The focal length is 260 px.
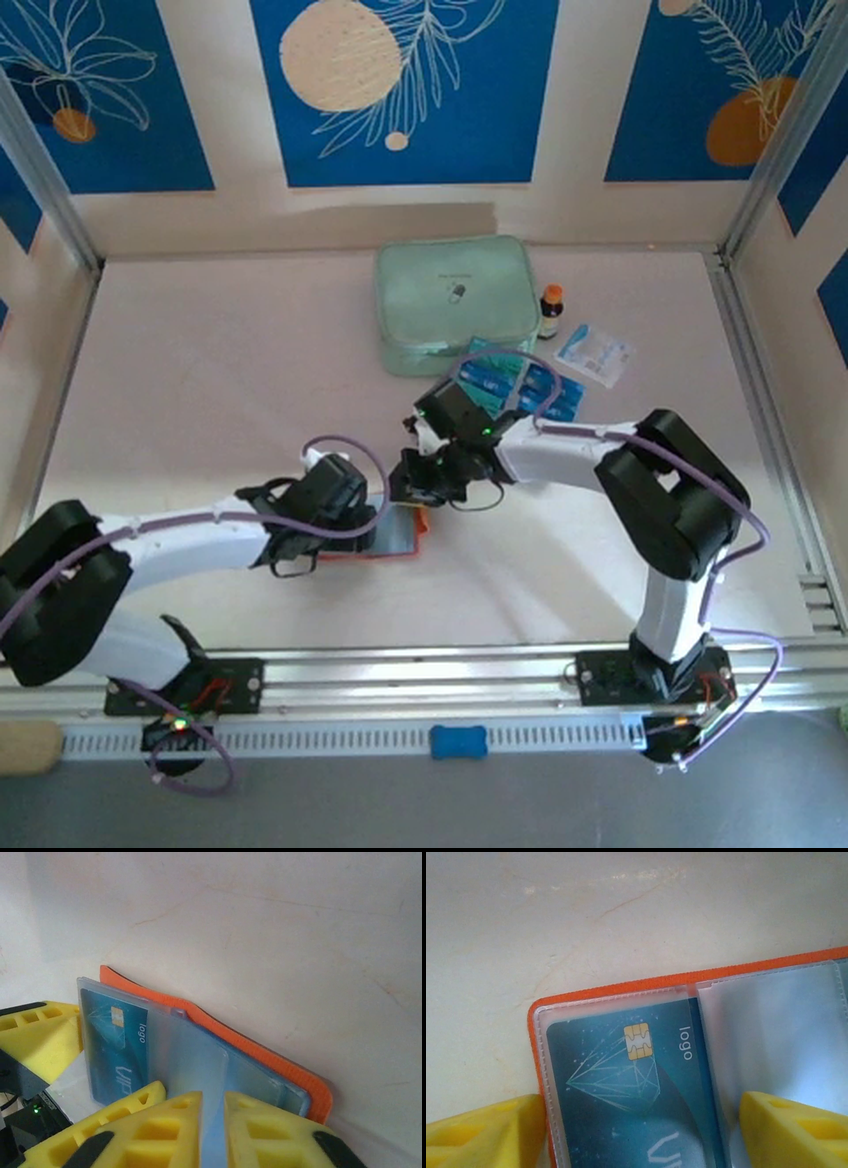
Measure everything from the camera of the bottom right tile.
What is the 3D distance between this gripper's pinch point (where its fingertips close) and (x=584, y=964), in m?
0.056

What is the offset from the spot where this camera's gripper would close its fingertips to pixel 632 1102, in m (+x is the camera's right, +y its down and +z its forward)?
(-0.003, -0.006, -0.012)

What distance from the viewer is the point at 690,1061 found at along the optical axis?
0.279 ft

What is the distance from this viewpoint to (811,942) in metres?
0.105

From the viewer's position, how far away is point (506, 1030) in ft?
0.301

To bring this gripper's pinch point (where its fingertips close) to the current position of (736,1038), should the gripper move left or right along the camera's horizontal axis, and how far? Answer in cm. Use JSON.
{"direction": "right", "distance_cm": 3.3}

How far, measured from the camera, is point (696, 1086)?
3.35 inches

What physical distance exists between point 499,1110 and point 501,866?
0.084 meters

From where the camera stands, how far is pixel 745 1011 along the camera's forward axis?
90 millimetres

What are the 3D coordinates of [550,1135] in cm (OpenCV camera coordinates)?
(-2.9, 4.1, 8.5)

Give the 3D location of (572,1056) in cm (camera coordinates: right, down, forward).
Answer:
(-2.0, 1.4, 8.0)

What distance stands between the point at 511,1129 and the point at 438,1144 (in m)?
0.016

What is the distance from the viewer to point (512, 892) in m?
0.093

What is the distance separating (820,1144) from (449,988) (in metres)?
0.118

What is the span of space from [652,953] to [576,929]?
29 mm

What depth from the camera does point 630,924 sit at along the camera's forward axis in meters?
0.097

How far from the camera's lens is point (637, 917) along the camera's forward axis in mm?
97

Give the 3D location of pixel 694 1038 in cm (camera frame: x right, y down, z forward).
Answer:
(1.9, 1.0, 8.7)

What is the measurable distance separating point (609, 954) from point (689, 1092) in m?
0.056

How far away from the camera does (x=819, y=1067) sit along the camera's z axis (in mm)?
93

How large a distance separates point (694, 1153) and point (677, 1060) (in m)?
0.032
